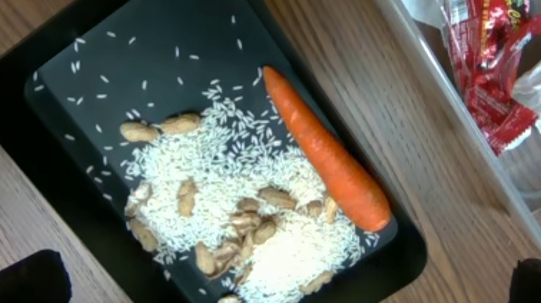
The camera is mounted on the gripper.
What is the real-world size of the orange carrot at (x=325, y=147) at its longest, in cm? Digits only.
12.4
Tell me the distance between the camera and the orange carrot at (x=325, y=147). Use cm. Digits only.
31.4
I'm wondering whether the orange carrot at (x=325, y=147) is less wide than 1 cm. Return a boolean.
false
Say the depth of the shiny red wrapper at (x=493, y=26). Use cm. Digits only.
29.4
